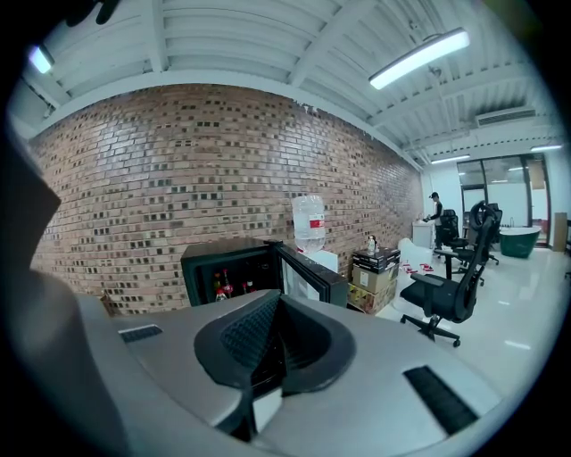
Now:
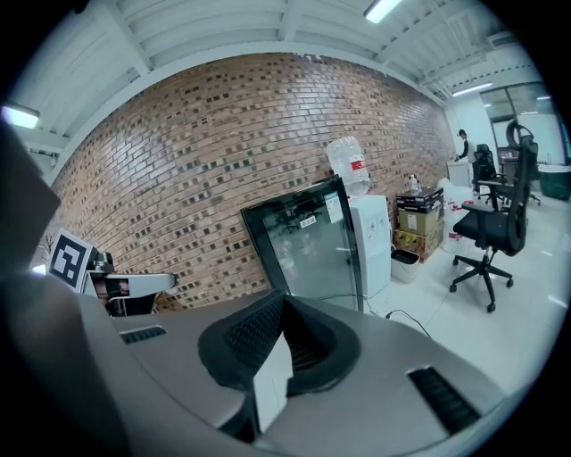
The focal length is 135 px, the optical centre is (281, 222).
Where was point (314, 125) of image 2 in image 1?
[288, 175]
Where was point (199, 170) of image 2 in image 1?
[168, 190]
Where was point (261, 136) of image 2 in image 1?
[236, 174]
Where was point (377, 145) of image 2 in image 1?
[345, 203]
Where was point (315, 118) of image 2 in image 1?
[291, 169]
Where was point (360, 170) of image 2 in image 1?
[318, 229]
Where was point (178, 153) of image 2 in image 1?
[155, 166]
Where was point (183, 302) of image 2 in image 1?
[124, 312]
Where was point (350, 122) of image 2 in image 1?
[323, 179]
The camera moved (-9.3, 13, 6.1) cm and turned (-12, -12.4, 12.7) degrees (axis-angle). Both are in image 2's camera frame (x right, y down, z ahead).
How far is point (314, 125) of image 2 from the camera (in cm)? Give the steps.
Match in image 1: (288, 175)
Lens distortion: too large to triangulate
Depth by eye ≈ 98.0 cm
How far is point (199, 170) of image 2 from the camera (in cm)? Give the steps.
Match in image 1: (168, 190)
Lens distortion: too large to triangulate
Depth by eye ≈ 84.3 cm
